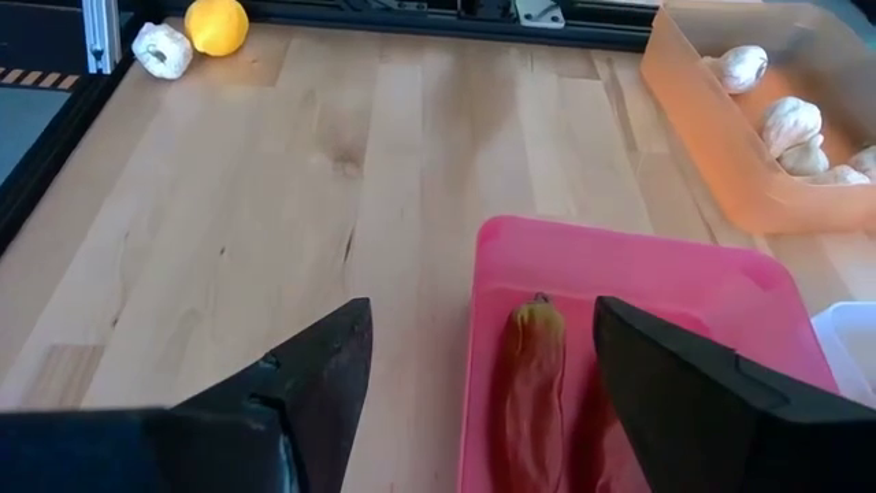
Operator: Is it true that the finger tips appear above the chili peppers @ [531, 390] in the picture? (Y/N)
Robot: Y.
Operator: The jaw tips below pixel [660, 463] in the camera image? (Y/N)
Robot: N.
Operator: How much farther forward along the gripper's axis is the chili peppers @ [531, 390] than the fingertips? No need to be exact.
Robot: About 10cm.
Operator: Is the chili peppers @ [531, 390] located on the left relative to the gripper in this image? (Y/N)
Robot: N
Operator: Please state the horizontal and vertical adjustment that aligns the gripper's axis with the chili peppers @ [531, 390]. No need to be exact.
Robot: Right: 4cm, down: 10cm.
